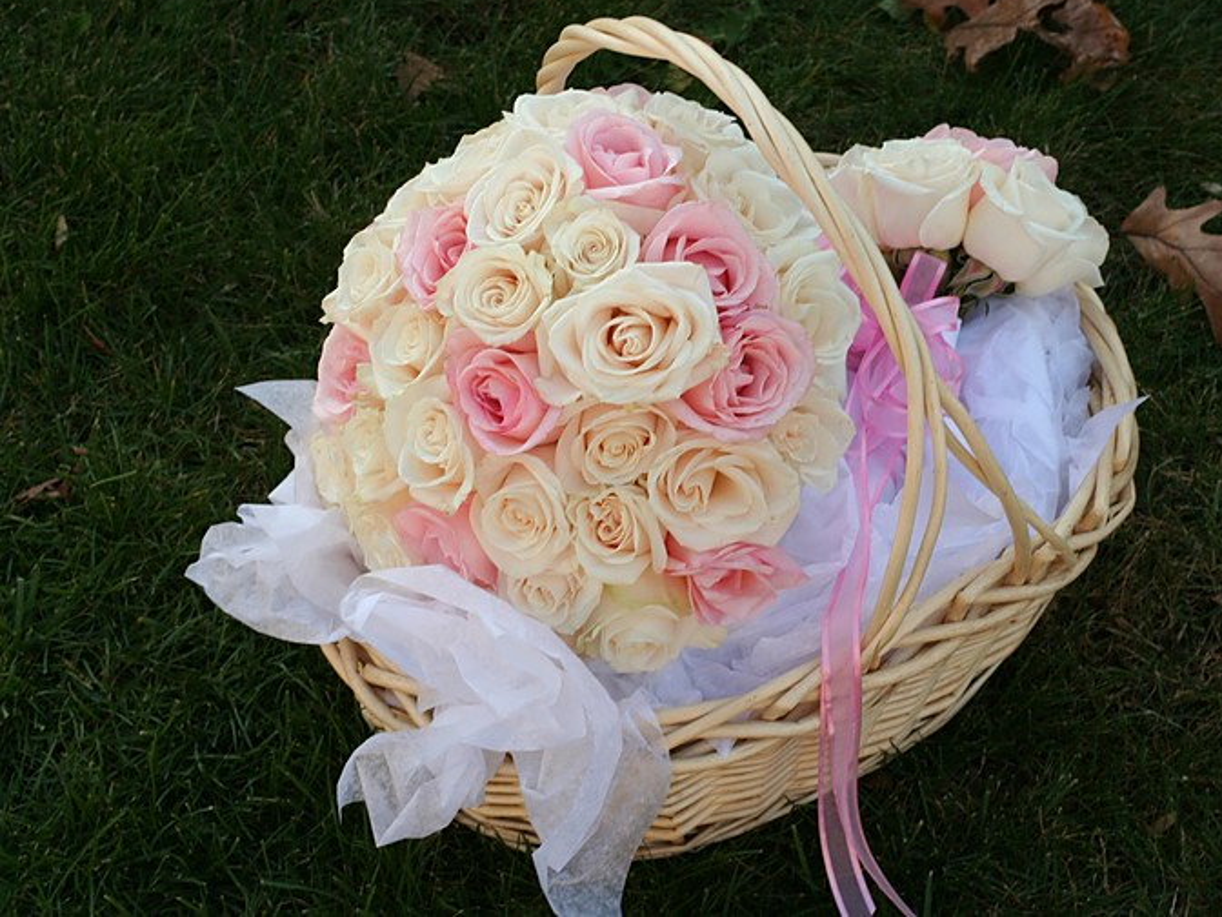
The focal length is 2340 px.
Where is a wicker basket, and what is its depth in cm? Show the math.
Position in the image: (899, 628)
Edges: (753, 825), (877, 250)
Size in the image = √((877 − 753)² + (825 − 250)²) = 588 px
True size ≈ 27.8 cm
Distance = focal length × true size / size in the image = 2340 × 27.8 / 588 = 110.6 cm
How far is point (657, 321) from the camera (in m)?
1.018
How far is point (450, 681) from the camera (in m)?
1.069
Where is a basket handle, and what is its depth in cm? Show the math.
Position in the image: (862, 273)
Edges: (644, 17), (1015, 574)
Size in the image = √((1015 − 644)² + (574 − 17)²) = 669 px
True size ≈ 29.7 cm
Distance = focal length × true size / size in the image = 2340 × 29.7 / 669 = 103.9 cm
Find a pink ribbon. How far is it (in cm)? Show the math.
Position in the image: (850, 584)
Edges: (839, 906), (921, 251)
Size in the image = √((921 − 839)² + (906 − 251)²) = 660 px
True size ≈ 31.6 cm
Distance = focal length × true size / size in the image = 2340 × 31.6 / 660 = 112.0 cm
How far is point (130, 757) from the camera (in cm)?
125.5
